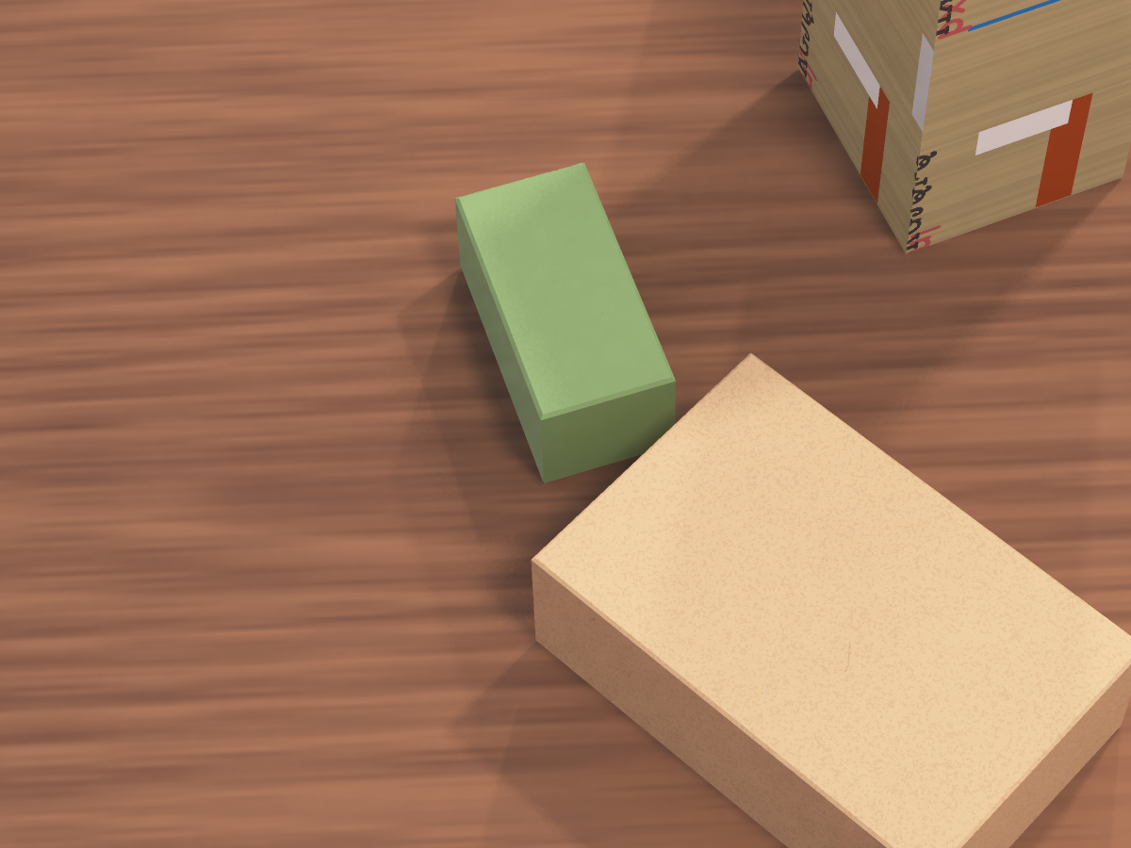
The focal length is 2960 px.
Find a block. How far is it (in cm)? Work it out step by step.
Location: (565, 321)
Opposite edges: (514, 182), (620, 459)
Span in the image = sqrt((620 - 514)^2 + (459 - 182)^2) = 297 px
Physical span ≈ 7.9 cm
Distance from the camera = focal length * physical span / span in the image = 2960 * 7.9 / 297 = 78.7 cm
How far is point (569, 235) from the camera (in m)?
0.768
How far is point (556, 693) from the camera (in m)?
0.735
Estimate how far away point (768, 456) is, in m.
0.720
